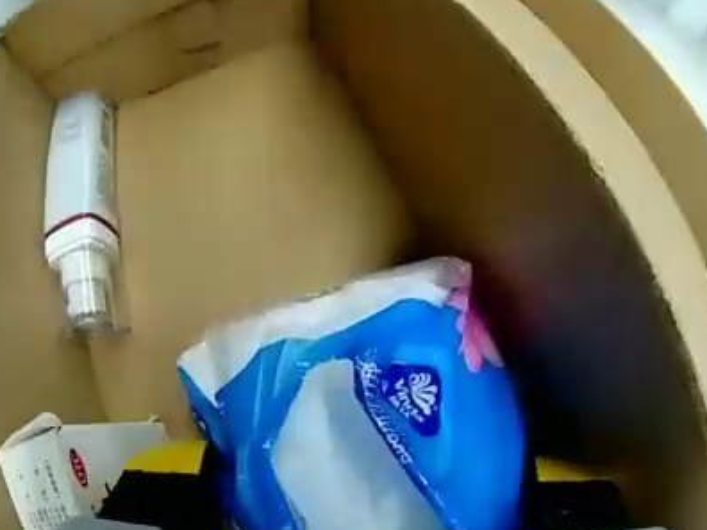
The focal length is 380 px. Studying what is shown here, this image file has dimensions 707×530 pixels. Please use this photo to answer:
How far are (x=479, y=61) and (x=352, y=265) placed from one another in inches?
3.44

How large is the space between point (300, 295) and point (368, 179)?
5.6 cm

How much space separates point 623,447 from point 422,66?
0.115m

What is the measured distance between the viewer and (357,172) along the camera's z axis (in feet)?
0.508

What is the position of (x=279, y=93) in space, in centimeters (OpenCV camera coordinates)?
(-3.6, -8.4, 16.9)

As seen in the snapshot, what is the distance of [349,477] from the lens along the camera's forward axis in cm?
6.5

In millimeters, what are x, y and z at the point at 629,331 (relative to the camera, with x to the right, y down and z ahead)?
(53, 13, 58)

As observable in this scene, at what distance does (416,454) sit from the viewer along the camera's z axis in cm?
6.7

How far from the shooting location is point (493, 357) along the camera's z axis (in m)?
0.094

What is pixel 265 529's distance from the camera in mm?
65

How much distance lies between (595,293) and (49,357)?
163mm

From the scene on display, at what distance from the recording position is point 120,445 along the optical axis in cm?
8.9

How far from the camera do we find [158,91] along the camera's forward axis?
170 millimetres

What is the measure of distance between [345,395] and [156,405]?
0.302ft

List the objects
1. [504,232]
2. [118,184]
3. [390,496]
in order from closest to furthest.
[390,496]
[504,232]
[118,184]

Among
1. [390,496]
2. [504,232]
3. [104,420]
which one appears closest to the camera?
[390,496]

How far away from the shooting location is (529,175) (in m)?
0.075

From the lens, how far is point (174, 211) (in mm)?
148

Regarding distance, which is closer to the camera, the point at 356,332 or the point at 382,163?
the point at 356,332

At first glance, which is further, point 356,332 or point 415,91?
point 415,91

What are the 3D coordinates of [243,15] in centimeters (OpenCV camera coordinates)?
(-5.6, -12.4, 15.3)

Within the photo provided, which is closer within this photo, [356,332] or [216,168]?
[356,332]

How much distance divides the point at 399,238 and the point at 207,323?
0.080m
